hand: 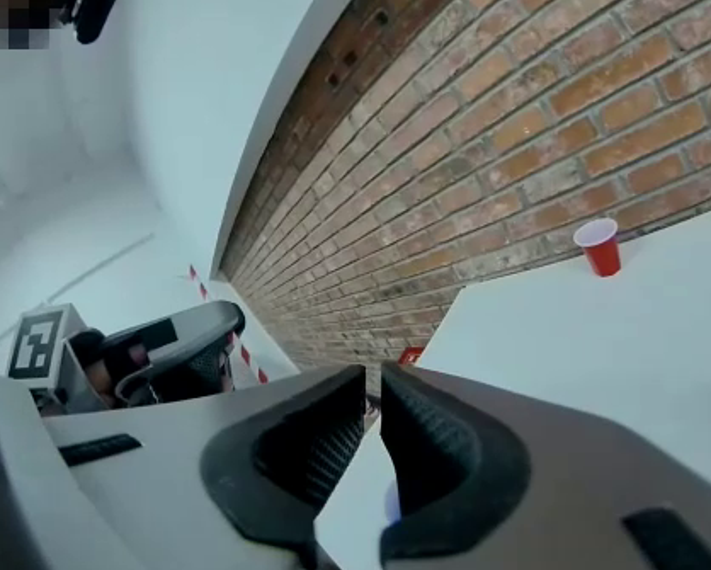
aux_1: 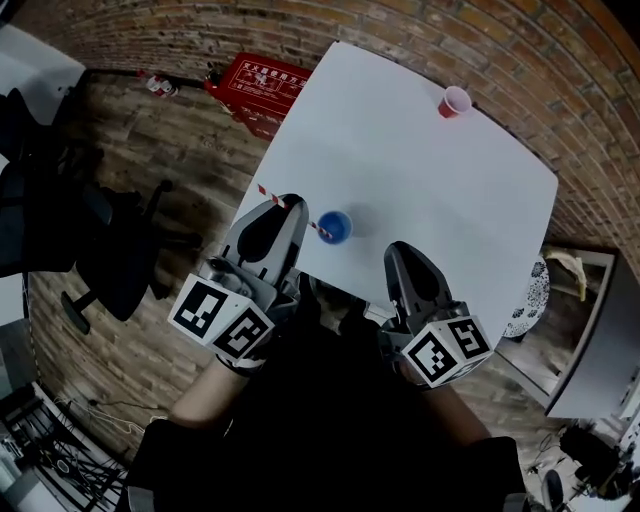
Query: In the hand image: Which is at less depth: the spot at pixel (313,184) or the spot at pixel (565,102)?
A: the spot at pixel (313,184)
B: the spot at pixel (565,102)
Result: B: the spot at pixel (565,102)
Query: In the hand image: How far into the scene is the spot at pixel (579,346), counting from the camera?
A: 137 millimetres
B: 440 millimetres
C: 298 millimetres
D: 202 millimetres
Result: C: 298 millimetres
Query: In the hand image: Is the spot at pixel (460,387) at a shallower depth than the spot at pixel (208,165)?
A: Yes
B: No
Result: A: Yes
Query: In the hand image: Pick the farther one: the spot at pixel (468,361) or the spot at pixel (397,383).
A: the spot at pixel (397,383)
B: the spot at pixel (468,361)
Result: B: the spot at pixel (468,361)
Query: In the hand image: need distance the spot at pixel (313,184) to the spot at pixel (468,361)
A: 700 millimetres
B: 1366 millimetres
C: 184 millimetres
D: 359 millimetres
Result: A: 700 millimetres
